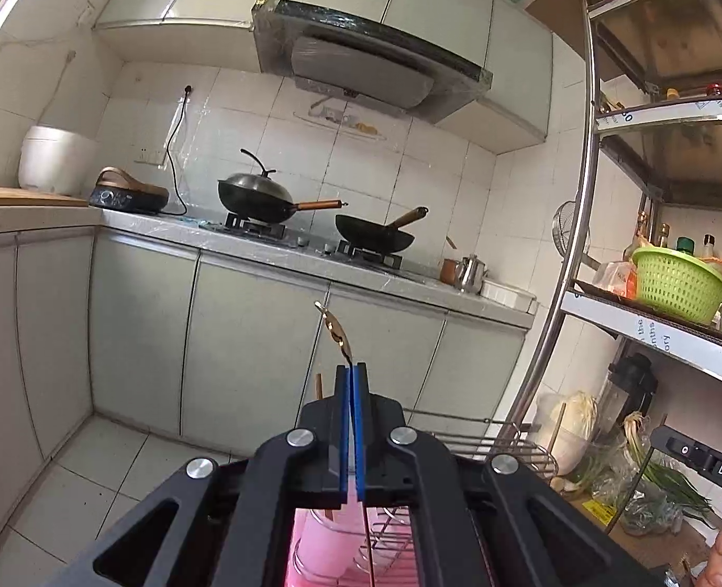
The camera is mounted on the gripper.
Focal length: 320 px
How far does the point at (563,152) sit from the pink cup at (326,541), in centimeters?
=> My estimate is 146.3 cm.
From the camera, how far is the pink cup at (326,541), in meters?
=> The camera is 0.223 m from the pink cup at (326,541).
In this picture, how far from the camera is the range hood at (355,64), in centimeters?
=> Its depth is about 106.5 cm.
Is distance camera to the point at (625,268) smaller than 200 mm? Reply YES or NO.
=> NO.
